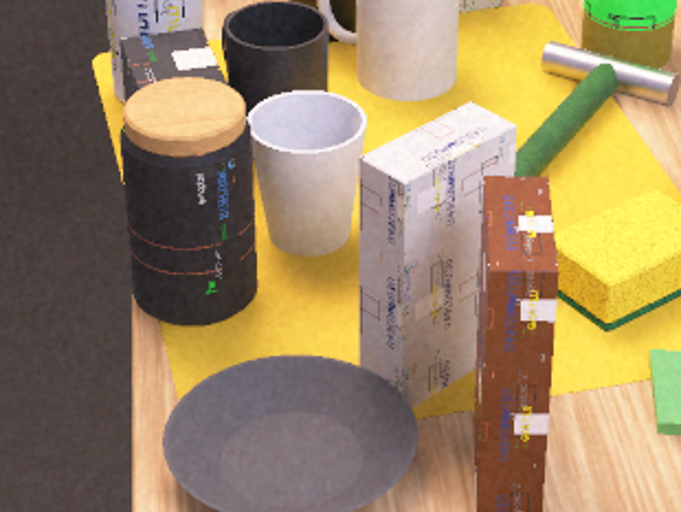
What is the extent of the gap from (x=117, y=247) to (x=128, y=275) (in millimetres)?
67

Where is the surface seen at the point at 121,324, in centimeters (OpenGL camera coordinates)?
(-27.0, -8.4, -231.2)

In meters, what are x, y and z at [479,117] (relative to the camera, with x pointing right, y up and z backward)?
(0.084, 0.083, -1.108)

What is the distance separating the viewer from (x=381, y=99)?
1.46m

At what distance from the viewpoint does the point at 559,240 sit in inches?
48.50

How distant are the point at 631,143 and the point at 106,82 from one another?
0.42 metres

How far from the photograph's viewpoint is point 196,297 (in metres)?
1.21

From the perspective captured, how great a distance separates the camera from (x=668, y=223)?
1.25m

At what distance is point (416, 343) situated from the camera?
3.698 ft

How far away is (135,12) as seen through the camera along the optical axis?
4.577 feet

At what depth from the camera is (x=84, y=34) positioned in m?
2.92

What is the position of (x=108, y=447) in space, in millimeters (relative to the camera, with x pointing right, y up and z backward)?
(-262, -217, -2126)

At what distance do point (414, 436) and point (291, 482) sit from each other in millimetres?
77

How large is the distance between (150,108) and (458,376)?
0.847ft

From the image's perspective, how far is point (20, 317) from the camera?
7.629 feet

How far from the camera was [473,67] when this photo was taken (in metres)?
1.51
